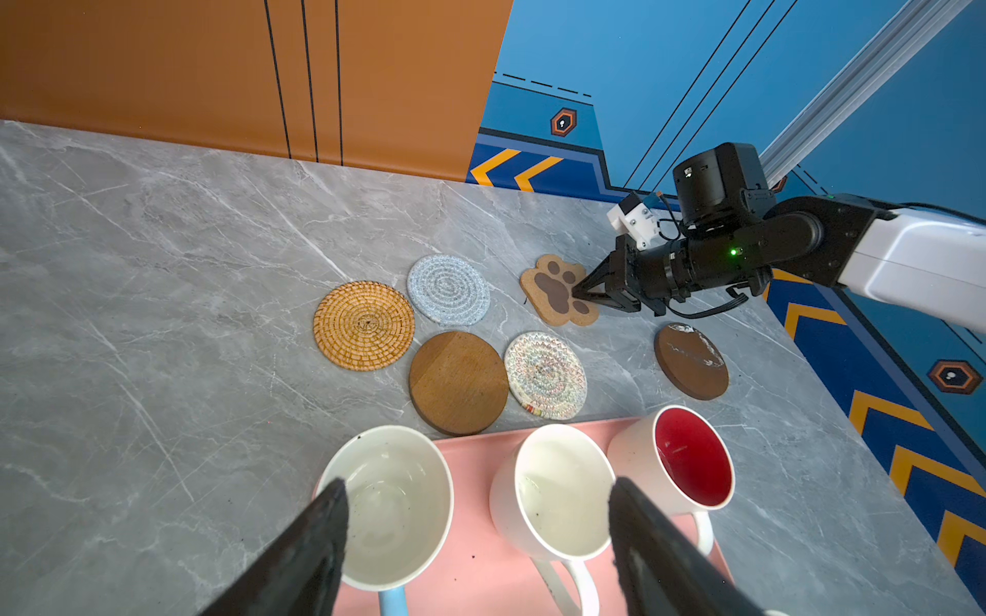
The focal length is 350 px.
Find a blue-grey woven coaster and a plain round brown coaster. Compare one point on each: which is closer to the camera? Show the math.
Blue-grey woven coaster: at (447, 285), depth ≈ 44.3 cm
Plain round brown coaster: at (460, 388), depth ≈ 36.5 cm
Comparison: 36.5 < 44.3
Closer: plain round brown coaster
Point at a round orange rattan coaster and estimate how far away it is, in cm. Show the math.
Position in the image: (364, 315)
Edge pixels: (313, 325), (414, 325)
Size in the image = 414 - 313 = 101 px
Real size ≈ 10.5 cm
Distance = focal length * real size / size in the image = 350 * 10.5 / 101 = 36.4 cm
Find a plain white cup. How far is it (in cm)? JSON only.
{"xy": [552, 482], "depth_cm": 31.0}
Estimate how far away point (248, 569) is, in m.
0.07
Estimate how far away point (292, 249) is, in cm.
41.5
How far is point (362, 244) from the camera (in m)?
0.45
